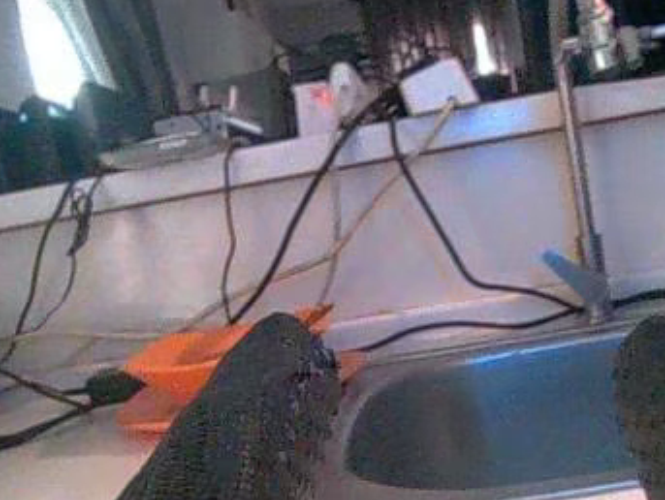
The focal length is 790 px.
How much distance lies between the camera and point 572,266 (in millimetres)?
724

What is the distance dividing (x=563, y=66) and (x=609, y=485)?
1.560 feet

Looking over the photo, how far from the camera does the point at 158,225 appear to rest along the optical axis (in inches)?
34.51

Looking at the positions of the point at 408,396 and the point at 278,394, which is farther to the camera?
the point at 408,396

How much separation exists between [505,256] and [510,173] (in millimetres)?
89

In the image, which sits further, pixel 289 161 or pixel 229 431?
pixel 289 161

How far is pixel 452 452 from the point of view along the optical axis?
0.695 meters

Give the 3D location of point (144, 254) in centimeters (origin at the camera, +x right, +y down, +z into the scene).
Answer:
(-20.4, 0.7, 88.1)

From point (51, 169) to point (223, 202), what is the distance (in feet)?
0.712

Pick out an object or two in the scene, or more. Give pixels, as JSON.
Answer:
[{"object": "orange bowl", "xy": [200, 382]}]

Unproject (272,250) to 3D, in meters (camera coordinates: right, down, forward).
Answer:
(-0.063, 0.003, 0.857)

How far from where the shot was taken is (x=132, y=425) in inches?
25.48

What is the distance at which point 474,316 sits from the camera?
0.821 m

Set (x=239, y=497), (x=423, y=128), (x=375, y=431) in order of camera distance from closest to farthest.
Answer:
(x=239, y=497) → (x=375, y=431) → (x=423, y=128)

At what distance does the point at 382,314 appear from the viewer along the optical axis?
84.9cm

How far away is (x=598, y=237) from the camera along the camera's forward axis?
0.756 m

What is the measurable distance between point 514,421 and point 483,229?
0.217m

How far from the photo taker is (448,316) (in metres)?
0.828
